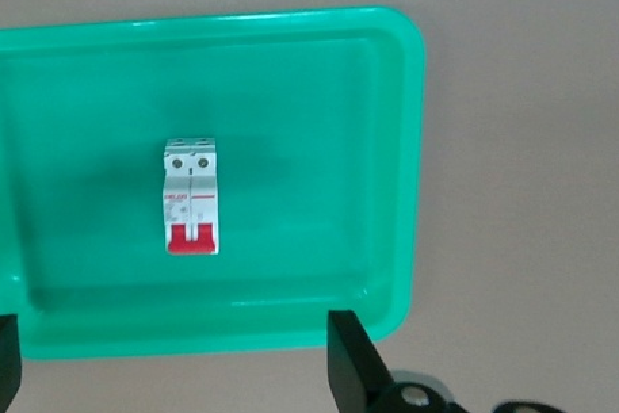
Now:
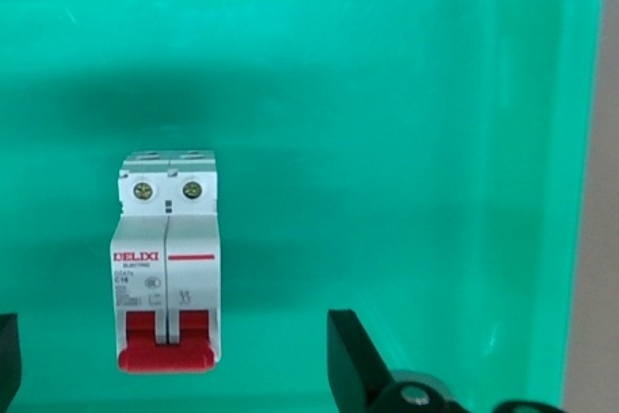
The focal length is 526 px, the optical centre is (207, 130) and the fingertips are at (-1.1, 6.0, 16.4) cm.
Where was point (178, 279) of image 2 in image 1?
[196, 207]
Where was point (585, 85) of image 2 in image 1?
[418, 103]
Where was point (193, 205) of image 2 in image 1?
[203, 170]
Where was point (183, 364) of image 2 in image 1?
[200, 249]
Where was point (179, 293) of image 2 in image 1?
[197, 215]
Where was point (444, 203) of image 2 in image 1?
[350, 164]
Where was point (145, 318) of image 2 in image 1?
[180, 227]
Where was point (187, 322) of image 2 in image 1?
[201, 229]
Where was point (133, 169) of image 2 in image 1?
[171, 151]
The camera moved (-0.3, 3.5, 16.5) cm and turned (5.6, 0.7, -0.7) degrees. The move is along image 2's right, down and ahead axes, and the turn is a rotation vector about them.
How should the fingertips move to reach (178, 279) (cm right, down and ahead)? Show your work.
In image 1: (196, 207)
Lens distortion: small, but the shift is too small to rely on once the turn is undone
Depth ≈ 17.2 cm
Right of the camera = (x - centre x) · depth / focal length = (178 - 207) · 17.2 / 526 = -0.9 cm
Down from the camera = (y - centre y) · depth / focal length = (279 - 130) · 17.2 / 526 = 4.9 cm
Offset = (right, down, depth) - fingertips = (-0.9, 4.9, 17.2) - (-1.1, 6.0, 16.4) = (0.2, -1.1, 0.8) cm
Would the fingertips close on that exact spot? maybe
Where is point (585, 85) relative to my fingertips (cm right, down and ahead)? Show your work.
In image 1: (418, 103)
Lens distortion: small
Corrected for the turn = (418, 103) rotated by (-5.6, -0.7, 0.7) degrees = (411, 157)
Shift in x = 411 - 585 = -174 px
Pixels from centre = 411 - 207 = 204 px
Depth = (focal length · move right - pixels from centre · move ahead) / shift = (526 · (-0.3) - 204 · 16.5) / (-174) = (-157.8 - 3366) / (-174) = -3523.8 / (-174) = 20.3 cm
Right of the camera ≈ 14.8 cm
Down from the camera ≈ -1.8 cm
Offset = (right, down, depth) - fingertips = (14.8, -1.8, 20.3) - (-1.1, 6.0, 16.4) = (15.9, -7.8, 3.9) cm
Would the fingertips close on that exact spot? no
